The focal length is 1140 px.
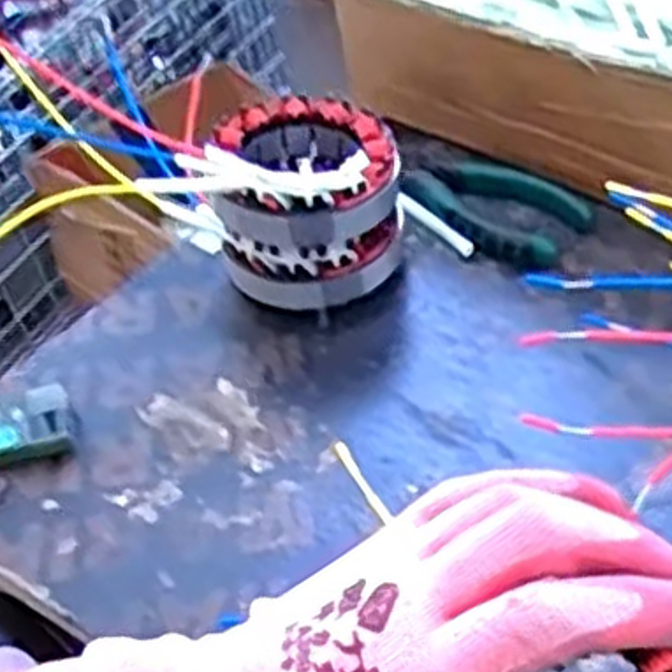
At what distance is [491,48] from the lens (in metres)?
0.56

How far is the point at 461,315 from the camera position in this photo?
0.54m

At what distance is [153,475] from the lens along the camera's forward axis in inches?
19.47

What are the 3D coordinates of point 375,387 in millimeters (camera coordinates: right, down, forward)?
(18, 24, 518)

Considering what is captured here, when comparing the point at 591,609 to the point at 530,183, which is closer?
the point at 591,609

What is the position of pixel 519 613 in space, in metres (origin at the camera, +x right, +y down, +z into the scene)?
(0.046, 0.069, 0.275)

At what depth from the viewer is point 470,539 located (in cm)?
29.5

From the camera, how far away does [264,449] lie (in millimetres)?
495

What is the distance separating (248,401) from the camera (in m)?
0.52

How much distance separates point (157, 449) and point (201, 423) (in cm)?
2.3

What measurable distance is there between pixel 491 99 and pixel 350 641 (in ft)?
1.19

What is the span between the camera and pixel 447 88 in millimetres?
610

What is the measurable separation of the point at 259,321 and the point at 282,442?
0.261ft

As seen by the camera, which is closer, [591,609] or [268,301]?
[591,609]

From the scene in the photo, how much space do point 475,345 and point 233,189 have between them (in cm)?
12.9

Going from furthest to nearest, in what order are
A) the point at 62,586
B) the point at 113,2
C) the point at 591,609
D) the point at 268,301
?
the point at 113,2
the point at 268,301
the point at 62,586
the point at 591,609

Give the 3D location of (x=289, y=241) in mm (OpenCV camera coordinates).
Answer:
(-20, -40, 520)

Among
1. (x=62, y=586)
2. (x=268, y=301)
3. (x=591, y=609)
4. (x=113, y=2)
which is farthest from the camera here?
(x=113, y=2)

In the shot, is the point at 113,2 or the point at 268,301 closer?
the point at 268,301

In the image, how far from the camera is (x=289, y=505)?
0.48 m

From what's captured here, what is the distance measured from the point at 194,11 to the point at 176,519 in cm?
99.2

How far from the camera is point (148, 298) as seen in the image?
0.57m

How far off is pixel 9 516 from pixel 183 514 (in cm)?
7.5
